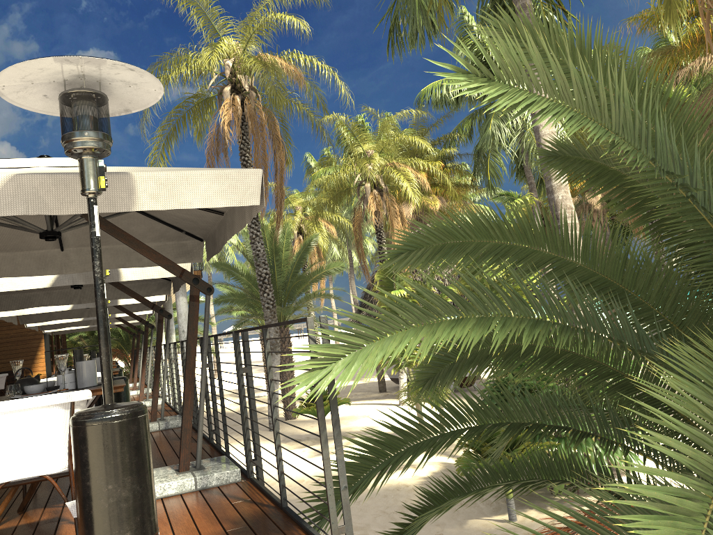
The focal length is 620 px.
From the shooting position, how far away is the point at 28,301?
8108mm

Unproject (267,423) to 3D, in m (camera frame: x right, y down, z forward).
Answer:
(-2.76, 5.20, 19.18)

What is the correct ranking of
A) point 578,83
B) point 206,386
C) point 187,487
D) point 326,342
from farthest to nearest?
1. point 206,386
2. point 187,487
3. point 326,342
4. point 578,83

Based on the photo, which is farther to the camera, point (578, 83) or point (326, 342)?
point (326, 342)

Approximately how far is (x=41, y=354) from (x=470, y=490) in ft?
57.9

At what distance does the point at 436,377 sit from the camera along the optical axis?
4.58 m

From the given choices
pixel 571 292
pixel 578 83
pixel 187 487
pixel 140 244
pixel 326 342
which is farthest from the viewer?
pixel 571 292

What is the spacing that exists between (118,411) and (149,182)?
50.3 inches

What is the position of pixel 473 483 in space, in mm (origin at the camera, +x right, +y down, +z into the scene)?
(694, 1357, 3673)

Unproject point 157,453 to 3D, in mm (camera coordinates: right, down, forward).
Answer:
(-1814, 1795, 5615)

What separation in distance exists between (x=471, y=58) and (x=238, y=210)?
94.8 inches

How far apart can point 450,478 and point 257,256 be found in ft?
47.9

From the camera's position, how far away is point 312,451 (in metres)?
13.8

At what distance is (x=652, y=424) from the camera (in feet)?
10.4

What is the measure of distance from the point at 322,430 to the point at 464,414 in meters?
0.94

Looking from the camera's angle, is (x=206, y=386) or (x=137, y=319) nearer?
(x=206, y=386)

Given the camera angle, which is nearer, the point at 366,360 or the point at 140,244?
the point at 366,360

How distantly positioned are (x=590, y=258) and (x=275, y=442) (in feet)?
6.62

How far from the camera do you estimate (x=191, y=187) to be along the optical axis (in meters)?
3.35

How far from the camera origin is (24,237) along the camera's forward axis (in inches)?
195

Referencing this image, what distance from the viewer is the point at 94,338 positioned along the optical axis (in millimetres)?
30201

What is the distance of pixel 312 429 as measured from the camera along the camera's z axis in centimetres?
1700

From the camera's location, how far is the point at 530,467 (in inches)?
141
